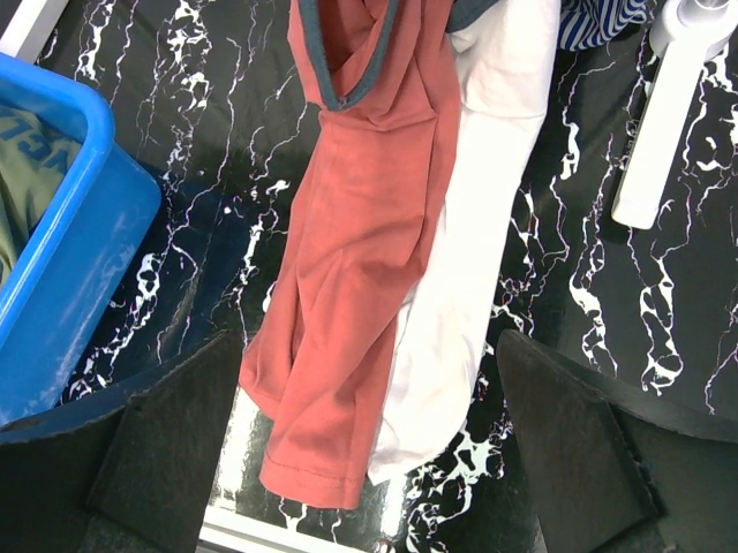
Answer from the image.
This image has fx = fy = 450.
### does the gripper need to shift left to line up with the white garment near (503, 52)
no

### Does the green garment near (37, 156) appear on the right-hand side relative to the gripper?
no

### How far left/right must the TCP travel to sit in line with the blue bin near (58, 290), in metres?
0.239 metres left

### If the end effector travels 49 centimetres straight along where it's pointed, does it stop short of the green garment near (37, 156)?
no

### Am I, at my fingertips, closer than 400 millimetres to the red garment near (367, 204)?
yes

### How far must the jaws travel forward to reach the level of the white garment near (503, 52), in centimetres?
18.9 centimetres

